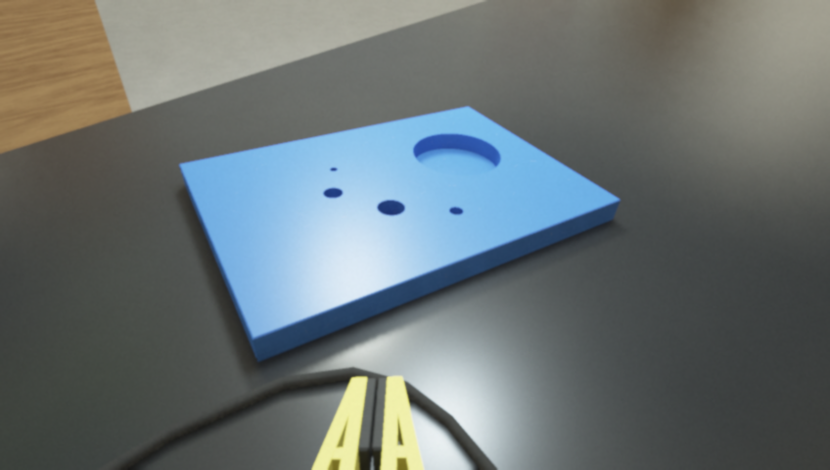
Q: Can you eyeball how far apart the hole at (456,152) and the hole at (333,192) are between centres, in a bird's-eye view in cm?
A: 8.6
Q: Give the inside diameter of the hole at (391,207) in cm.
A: 1.4
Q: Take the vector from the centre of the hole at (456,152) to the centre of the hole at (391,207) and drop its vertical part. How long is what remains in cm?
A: 7.3
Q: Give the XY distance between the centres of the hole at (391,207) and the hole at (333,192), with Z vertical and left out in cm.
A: 3.3
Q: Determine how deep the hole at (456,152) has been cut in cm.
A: 1.1
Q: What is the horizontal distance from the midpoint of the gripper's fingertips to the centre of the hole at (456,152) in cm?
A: 18.6
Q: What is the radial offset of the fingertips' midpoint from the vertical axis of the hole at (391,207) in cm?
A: 11.9
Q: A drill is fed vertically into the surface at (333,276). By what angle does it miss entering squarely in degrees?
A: 0
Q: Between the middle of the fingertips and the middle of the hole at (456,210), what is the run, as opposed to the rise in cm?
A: 12.3
